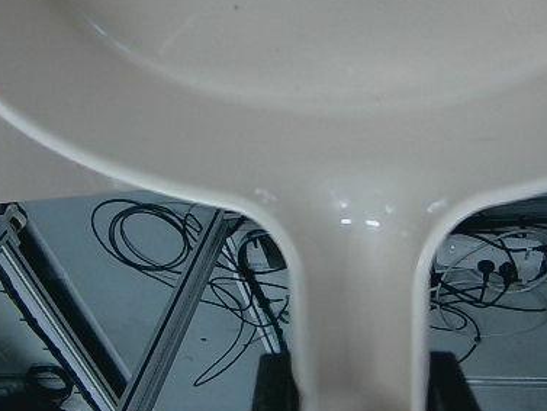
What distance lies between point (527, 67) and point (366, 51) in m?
0.045

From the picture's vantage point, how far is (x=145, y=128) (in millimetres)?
166

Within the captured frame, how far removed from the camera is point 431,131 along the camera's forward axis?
0.559 feet

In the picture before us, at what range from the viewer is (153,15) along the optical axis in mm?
193

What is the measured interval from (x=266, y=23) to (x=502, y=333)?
156.6 centimetres

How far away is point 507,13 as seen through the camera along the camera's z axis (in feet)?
0.593

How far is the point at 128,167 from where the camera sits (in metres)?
0.148

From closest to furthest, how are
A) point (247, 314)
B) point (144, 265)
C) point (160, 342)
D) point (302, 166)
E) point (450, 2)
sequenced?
point (302, 166), point (450, 2), point (160, 342), point (247, 314), point (144, 265)

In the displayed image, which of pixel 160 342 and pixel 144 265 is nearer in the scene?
pixel 160 342

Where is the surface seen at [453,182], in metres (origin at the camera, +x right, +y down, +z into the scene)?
(0.040, -0.005, 0.147)

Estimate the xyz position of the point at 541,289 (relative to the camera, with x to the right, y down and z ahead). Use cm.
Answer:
(60.2, 18.9, 149.3)

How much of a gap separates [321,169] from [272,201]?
1.8cm

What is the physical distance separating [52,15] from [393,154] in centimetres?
10.1

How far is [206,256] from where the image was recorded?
4.845 ft

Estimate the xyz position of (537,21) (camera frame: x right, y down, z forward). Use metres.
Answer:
(0.073, -0.051, 0.178)

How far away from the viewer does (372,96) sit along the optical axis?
0.624 feet

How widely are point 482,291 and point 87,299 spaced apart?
3.897 ft

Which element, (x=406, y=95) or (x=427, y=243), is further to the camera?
(x=406, y=95)

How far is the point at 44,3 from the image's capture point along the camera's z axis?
185 mm

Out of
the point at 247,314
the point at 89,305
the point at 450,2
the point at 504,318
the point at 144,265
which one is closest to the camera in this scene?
the point at 450,2

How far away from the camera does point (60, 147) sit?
0.147 m

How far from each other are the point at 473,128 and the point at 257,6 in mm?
72
